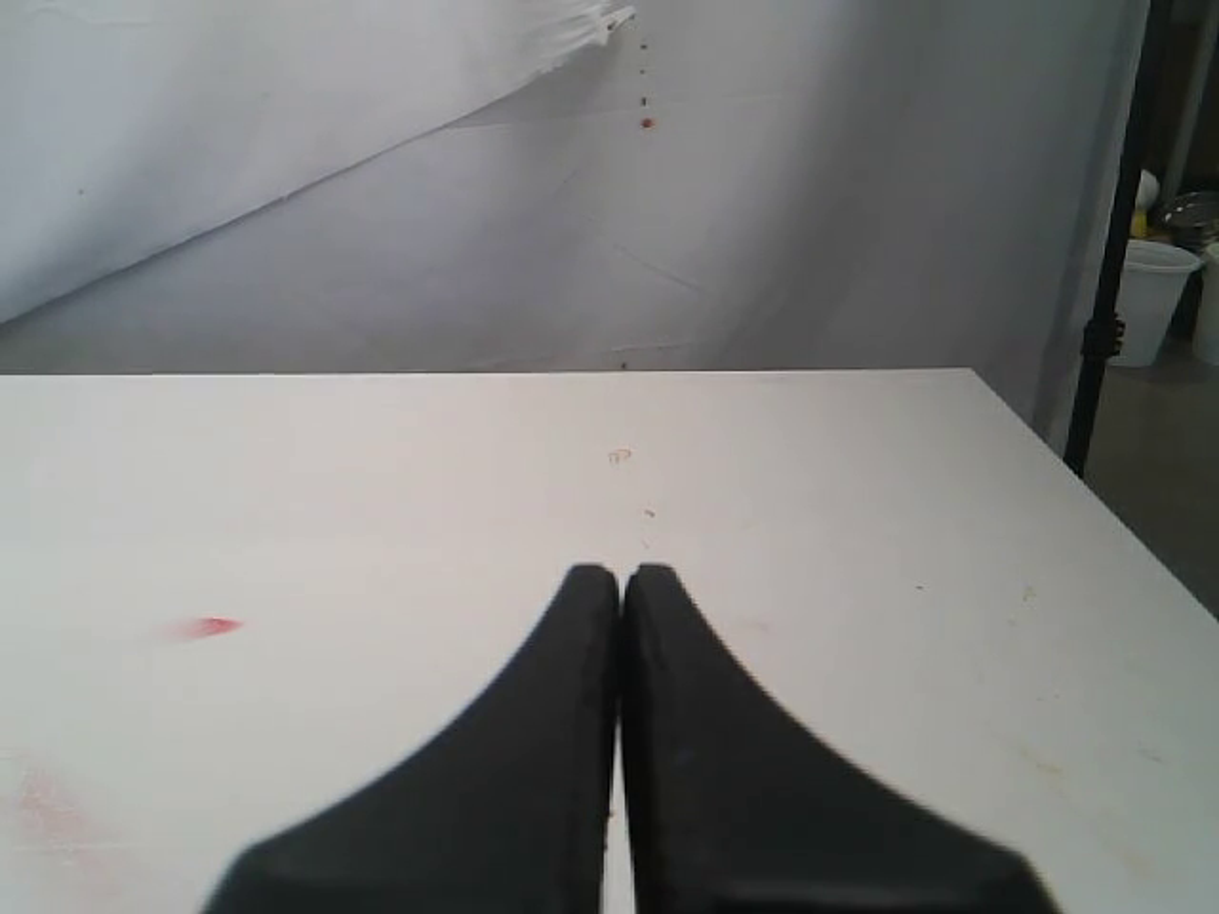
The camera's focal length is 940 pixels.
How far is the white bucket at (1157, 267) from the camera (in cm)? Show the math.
Actual size: about 36.1 cm
Edge pixels: (1142, 367), (1165, 245)
Size in the image = sqrt((1165 - 1142)^2 + (367 - 245)^2) = 124 px
Depth = focal length * actual size / size in the image = 940 * 36.1 / 124 = 273.7 cm
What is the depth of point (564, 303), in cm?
99.3
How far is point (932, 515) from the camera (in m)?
0.537
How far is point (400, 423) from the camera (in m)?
0.627
